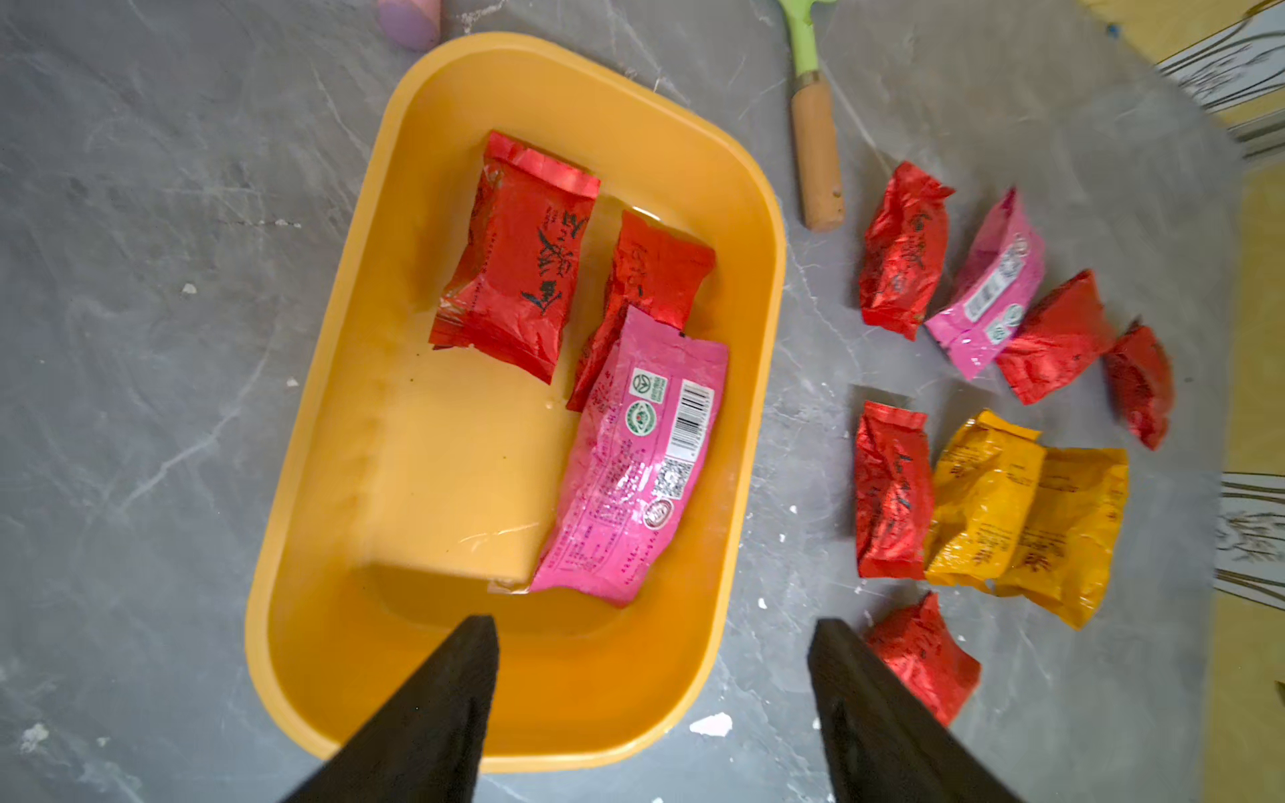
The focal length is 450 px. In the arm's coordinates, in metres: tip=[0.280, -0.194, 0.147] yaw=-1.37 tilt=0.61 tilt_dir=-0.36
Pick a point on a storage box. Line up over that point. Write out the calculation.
Storage box: at (432, 452)
Spot straight below the gripper: (559, 524)
Offset right in the picture ≈ -0.054 m
Offset up in the picture ≈ 0.029 m
Picture right, in the arm's axes = (cos(yaw), sin(yaw)) = (cos(-1.37), sin(-1.37)) = (0.199, -0.980)
Picture up, in the arm's axes = (-sin(yaw), cos(yaw)) = (0.980, 0.199)
Move = offset right × picture right + offset up × picture up = -0.054 × (0.199, -0.980) + 0.029 × (0.980, 0.199) = (0.018, 0.059) m
Target = tip + move = (0.280, -0.194) + (0.018, 0.059) = (0.298, -0.135) m
Length of the move = √(0.018² + 0.059²) = 0.062 m
Lined up already (within 0.02 m)? 0.062 ≥ 0.02, so no
